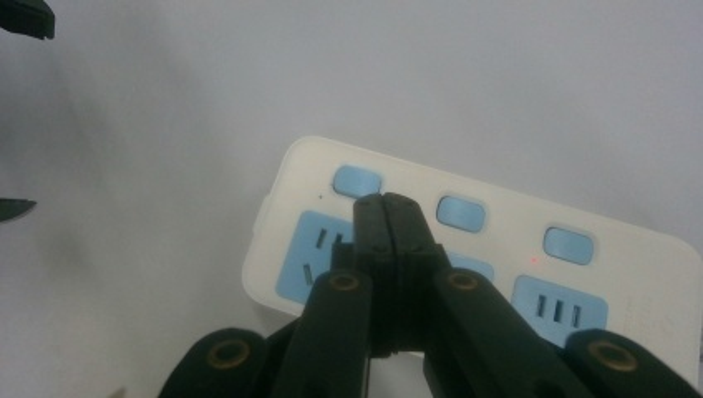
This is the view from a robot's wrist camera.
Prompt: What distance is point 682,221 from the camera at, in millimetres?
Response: Close to 169 mm.

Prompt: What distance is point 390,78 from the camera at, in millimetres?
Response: Close to 189 mm.

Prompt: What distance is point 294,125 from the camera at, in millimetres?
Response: Close to 183 mm.

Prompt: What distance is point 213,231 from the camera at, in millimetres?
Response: Close to 170 mm.

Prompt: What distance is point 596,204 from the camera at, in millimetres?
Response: Close to 172 mm.

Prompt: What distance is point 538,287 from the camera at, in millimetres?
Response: Close to 133 mm.

